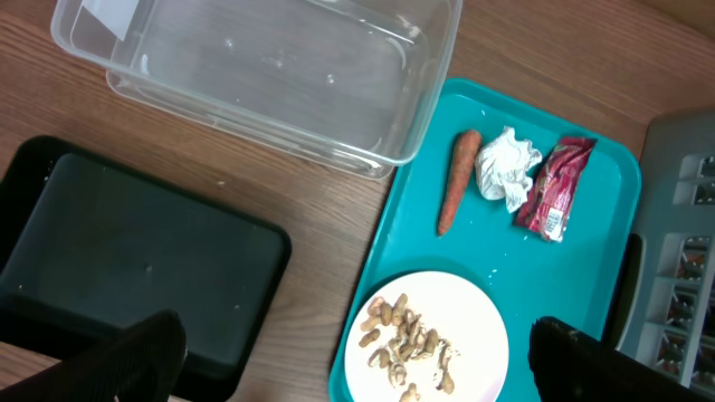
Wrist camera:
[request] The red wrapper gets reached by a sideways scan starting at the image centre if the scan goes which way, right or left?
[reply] Right
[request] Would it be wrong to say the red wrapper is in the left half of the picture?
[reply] Yes
